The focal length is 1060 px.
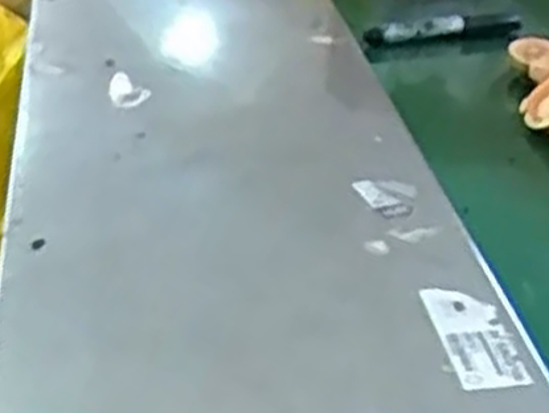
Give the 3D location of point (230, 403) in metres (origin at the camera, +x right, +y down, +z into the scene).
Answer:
(-0.019, 0.083, 0.448)

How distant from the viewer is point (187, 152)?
0.65 metres

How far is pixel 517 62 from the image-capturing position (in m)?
0.82

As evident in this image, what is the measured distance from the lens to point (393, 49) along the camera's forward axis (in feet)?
2.88

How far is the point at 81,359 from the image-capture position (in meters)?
0.48

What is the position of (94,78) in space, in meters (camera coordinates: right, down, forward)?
(-0.119, -0.084, 0.732)

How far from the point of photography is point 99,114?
2.259 feet

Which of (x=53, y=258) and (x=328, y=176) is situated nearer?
(x=53, y=258)

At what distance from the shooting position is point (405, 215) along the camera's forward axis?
0.58m

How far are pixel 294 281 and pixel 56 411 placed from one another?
0.14m

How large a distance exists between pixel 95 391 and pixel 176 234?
13.4 centimetres

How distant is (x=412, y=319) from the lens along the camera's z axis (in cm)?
49.6

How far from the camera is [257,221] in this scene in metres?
0.58

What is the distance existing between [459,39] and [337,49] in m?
0.12

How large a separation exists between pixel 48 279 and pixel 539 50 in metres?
0.44

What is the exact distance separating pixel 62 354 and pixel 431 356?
16.7 cm

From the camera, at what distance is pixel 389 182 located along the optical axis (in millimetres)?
603

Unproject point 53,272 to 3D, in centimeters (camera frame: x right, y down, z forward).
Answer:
(-11.0, 3.3, 54.2)

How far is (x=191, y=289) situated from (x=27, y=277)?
0.263ft
